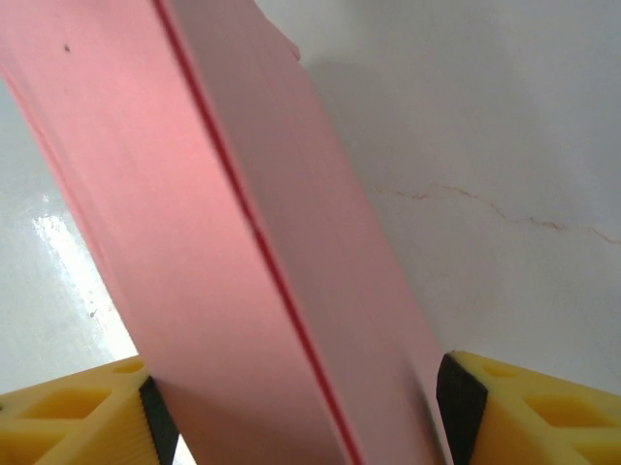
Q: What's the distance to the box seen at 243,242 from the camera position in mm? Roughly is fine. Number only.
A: 60
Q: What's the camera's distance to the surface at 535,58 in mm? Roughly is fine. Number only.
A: 170
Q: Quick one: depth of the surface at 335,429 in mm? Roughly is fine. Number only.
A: 64
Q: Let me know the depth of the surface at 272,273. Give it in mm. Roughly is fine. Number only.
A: 60
